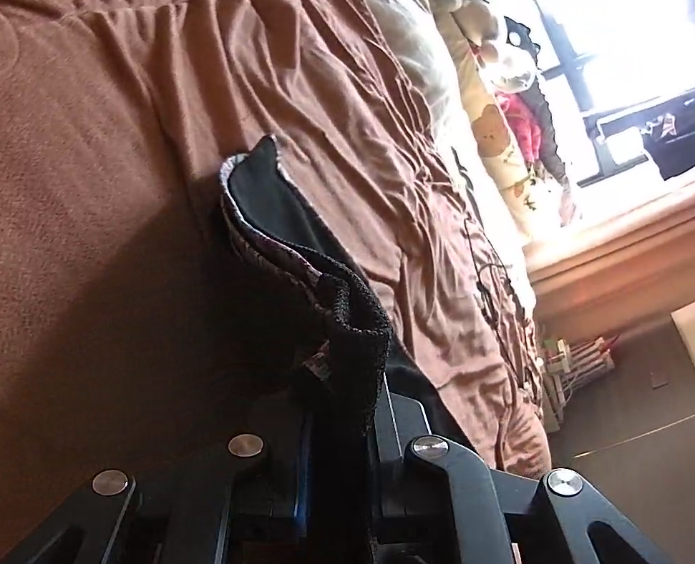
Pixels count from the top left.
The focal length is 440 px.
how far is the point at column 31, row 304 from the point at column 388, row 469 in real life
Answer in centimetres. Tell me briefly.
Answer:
The distance is about 15.3 cm.
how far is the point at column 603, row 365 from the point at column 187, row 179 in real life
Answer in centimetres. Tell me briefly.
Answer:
The distance is about 216.4 cm.
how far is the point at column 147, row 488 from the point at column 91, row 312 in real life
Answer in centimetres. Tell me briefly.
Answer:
The distance is about 13.2 cm.
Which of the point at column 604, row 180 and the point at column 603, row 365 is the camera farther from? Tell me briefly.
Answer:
The point at column 604, row 180 lies farther out.
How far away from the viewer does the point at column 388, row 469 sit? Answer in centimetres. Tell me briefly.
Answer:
Depth: 7.9 cm.
